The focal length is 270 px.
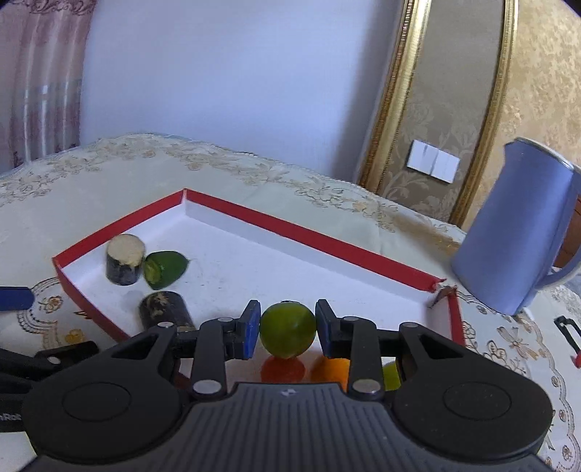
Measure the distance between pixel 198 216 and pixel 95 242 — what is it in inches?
5.22

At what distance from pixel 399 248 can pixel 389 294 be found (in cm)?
13.2

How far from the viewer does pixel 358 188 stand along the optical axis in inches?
22.78

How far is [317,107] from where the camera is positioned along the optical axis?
796 mm

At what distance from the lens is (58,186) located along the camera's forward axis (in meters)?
0.315

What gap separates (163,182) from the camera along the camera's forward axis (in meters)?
0.394

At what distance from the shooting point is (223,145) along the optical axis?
88.6 centimetres

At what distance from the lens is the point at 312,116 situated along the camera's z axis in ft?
2.662

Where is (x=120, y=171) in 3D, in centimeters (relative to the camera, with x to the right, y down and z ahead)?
(-29.6, -12.6, 40.3)

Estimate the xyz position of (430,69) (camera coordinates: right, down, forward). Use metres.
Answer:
(0.424, -0.519, 0.607)

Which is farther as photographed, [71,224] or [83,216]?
[83,216]

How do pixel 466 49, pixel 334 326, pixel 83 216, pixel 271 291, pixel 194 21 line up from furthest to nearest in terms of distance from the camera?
pixel 194 21, pixel 466 49, pixel 83 216, pixel 271 291, pixel 334 326

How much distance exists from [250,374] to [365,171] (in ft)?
2.416

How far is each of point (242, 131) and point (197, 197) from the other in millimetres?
644

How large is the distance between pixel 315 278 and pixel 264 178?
28.8cm

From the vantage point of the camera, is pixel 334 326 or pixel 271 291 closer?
pixel 334 326

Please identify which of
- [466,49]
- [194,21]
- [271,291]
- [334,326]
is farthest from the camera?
[194,21]

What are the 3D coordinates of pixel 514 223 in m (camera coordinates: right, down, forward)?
(0.288, -0.024, 0.256)

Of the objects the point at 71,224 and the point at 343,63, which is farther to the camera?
the point at 343,63

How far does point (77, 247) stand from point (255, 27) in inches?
34.49

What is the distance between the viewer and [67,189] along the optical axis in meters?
0.314

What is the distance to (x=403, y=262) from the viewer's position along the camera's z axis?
1.124 feet

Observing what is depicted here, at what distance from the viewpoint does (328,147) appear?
2.802 feet
